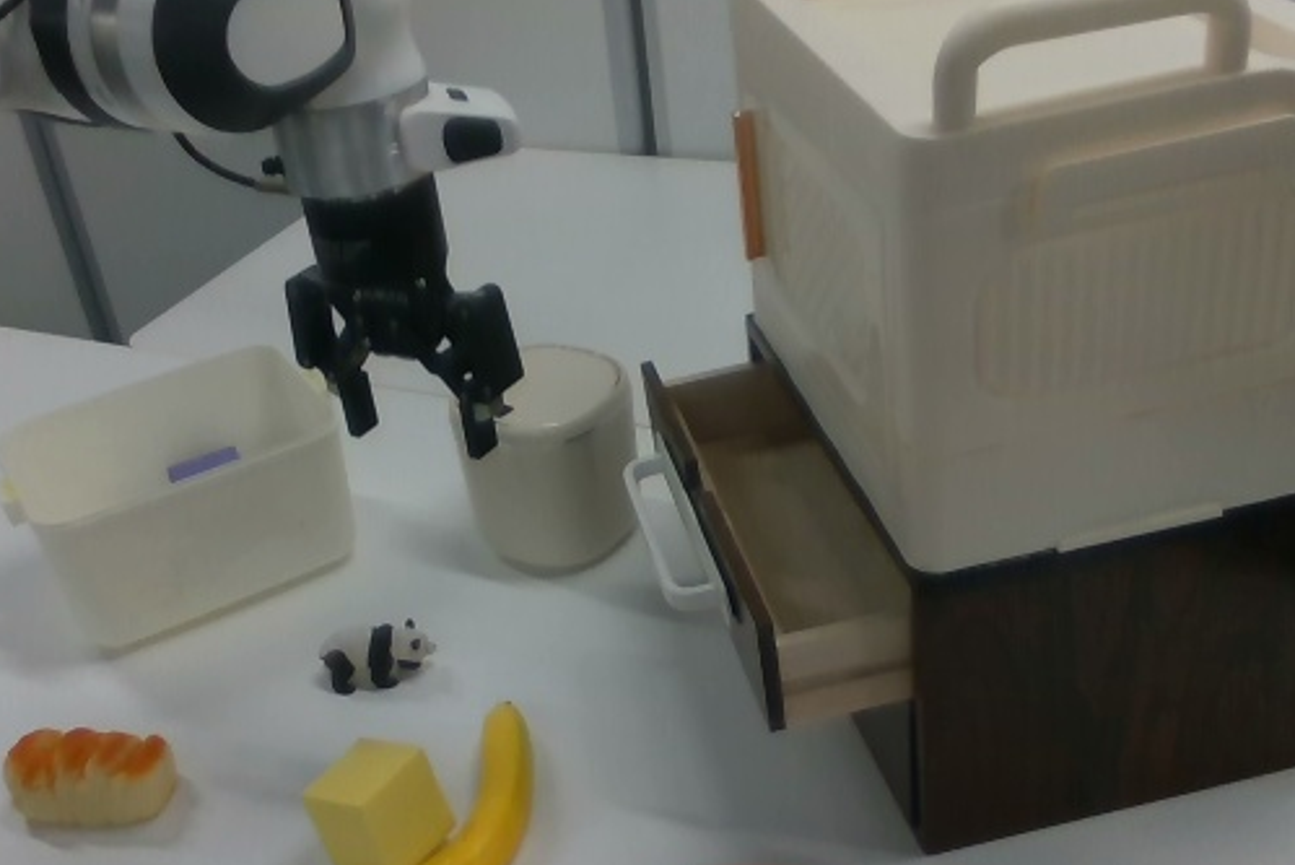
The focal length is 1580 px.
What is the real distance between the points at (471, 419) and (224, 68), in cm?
26.0
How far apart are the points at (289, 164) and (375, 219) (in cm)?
5.3
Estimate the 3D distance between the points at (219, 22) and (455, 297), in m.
0.214
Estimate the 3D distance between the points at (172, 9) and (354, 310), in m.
0.229
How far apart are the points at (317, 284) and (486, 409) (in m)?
0.127
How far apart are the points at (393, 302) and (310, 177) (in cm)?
9.1
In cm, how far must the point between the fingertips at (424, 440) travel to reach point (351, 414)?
4.8
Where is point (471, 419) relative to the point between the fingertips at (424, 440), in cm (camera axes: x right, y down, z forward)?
3.2, -1.0, -4.5
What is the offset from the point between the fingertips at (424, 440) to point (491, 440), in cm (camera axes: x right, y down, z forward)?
4.3, 0.2, -3.6
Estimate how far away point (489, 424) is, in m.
0.913
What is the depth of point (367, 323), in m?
0.906
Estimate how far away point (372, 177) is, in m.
0.828
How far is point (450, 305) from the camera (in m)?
0.880
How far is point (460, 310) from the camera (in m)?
0.867
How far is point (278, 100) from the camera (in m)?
0.748
